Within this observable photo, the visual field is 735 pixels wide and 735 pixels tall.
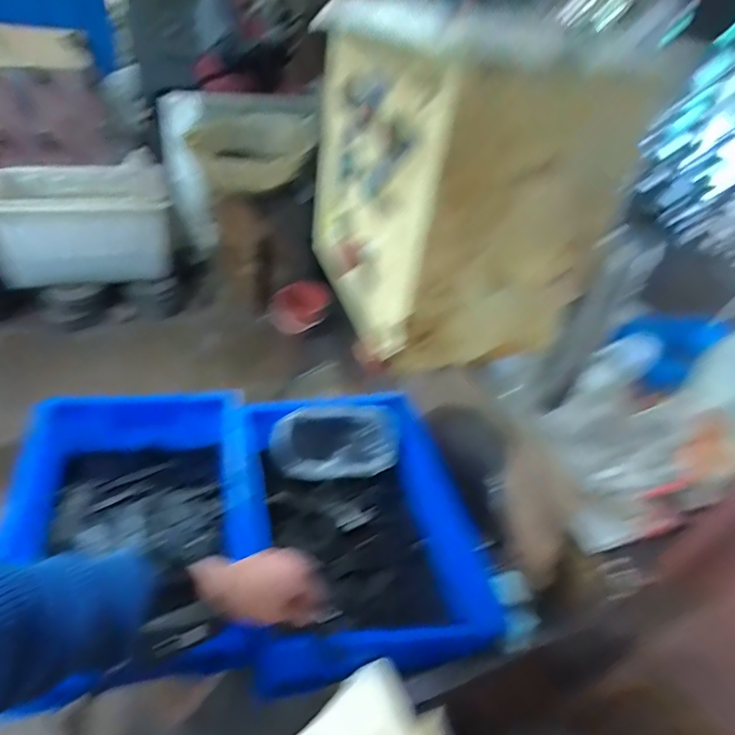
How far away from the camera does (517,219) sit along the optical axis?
0.452 meters

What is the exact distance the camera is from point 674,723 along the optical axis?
1.531 feet

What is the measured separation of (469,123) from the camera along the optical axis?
0.371 m

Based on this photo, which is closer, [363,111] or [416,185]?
[416,185]

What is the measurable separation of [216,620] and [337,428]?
443 millimetres

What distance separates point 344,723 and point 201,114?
2.467 metres

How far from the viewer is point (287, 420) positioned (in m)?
0.826

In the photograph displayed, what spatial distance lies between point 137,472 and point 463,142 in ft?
2.268

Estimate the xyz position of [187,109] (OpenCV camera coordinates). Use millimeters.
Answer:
(-834, -1195, 2272)

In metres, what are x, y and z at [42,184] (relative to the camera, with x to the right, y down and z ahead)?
(-1.373, -0.771, 2.042)

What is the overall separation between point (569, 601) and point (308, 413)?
0.455 meters

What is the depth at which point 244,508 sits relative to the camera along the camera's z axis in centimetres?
79.7

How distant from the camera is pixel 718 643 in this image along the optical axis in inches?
17.08

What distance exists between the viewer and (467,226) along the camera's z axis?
43.9 centimetres

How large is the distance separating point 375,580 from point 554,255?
51.1 centimetres

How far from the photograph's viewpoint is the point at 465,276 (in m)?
0.479

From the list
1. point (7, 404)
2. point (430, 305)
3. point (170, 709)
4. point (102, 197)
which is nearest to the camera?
point (430, 305)

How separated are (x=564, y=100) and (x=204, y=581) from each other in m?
0.513

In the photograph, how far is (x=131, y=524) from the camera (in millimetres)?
737

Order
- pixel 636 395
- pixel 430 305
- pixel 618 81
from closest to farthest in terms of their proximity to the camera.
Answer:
1. pixel 618 81
2. pixel 430 305
3. pixel 636 395

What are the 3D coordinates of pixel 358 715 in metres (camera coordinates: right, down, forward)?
(-0.010, 0.353, 0.512)

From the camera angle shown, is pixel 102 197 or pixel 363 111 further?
pixel 102 197

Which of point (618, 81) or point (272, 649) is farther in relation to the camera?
point (272, 649)
